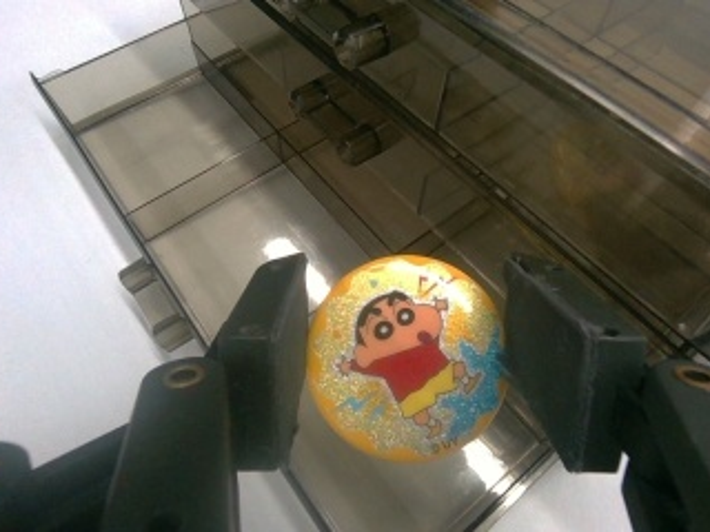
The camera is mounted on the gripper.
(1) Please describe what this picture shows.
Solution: A gripper holds a round badge with a cartoon character on it above an open, transparent drawer on a white surface.
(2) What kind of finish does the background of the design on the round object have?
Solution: The background has a sparkling, glitter-like finish.
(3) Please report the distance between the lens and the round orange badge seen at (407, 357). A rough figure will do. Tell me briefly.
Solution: 3 inches or so.
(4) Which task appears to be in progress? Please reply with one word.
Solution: Placing
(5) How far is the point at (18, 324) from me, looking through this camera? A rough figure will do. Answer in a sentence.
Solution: It's 7 inches away.
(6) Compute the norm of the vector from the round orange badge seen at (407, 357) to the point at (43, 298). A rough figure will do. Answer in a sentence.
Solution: That's roughly 6 inches.
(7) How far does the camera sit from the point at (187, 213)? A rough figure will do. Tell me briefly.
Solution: 8 inches from the camera.
